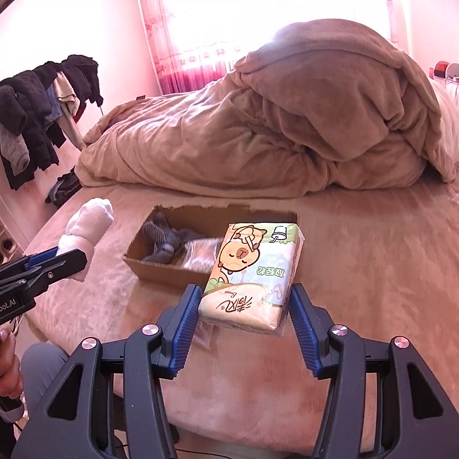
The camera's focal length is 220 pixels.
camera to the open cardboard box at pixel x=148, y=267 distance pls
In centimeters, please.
Approximately 28.9 centimeters.
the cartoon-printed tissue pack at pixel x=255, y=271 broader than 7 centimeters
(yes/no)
No
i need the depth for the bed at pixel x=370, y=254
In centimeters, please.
31.6 centimeters or so.
